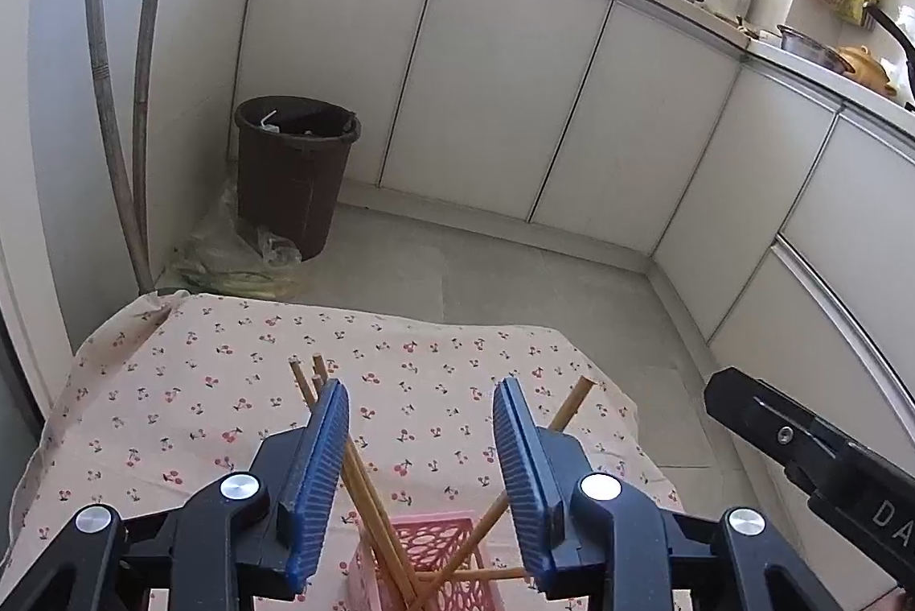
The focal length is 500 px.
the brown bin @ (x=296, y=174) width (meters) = 0.22
